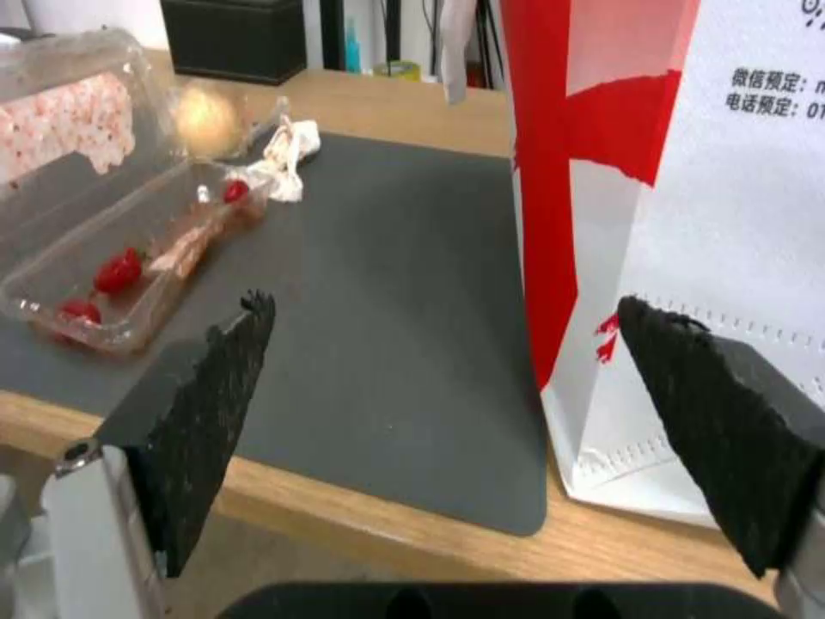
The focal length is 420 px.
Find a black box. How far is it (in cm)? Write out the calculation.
Location: (228, 39)
Edge pixels: (169, 42), (304, 42)
Size in the image = 304 - 169 = 135 px
True size ≈ 22.6 cm
Depth = focal length · true size / size in the image = 420 · 22.6 / 135 = 70.3 cm
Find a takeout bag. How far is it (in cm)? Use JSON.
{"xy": [669, 131], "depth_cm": 15.7}
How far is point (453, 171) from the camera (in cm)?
49.1
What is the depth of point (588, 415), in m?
0.21
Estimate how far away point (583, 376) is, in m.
0.21
